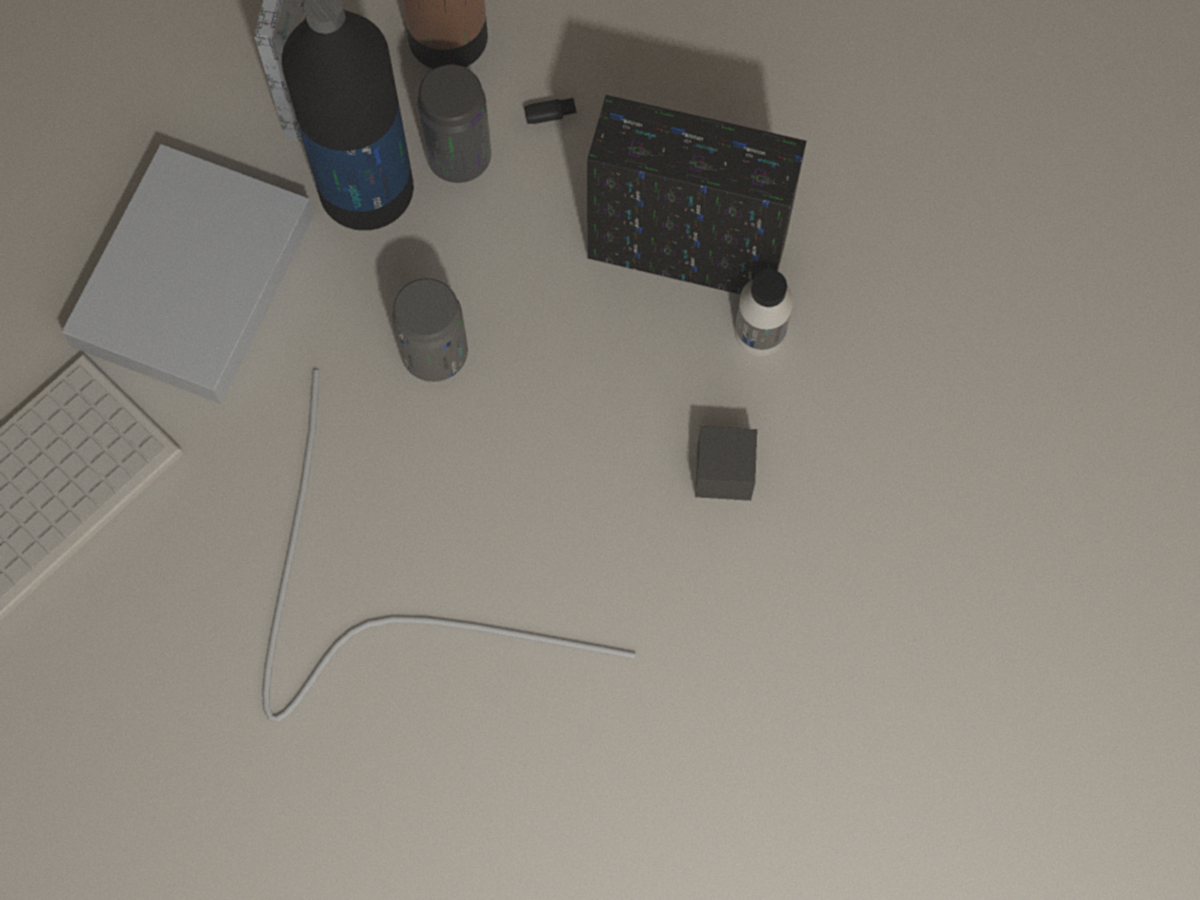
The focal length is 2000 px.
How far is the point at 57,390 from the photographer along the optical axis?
1764 mm

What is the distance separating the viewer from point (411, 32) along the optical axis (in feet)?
6.07

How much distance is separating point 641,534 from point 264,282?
0.40 m

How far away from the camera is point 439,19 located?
1802mm

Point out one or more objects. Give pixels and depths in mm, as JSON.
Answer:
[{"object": "plug", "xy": [549, 110], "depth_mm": 1860}]

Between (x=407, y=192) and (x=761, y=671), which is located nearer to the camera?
(x=761, y=671)

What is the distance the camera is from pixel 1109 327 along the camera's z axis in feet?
5.92

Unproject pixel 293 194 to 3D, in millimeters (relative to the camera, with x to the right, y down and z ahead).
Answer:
(-276, -230, 1807)

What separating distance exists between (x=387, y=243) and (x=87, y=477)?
34.1cm

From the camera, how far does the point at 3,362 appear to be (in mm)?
1791

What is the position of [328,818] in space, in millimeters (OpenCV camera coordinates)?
(-225, 305, 1658)

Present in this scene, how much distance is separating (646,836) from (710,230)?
0.51 metres

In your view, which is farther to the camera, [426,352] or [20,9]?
[20,9]

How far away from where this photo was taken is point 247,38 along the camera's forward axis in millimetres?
1900

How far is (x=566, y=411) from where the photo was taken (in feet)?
5.83

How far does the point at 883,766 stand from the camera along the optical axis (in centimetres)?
167.4

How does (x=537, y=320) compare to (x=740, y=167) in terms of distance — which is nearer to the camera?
(x=740, y=167)

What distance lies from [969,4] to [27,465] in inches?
38.29
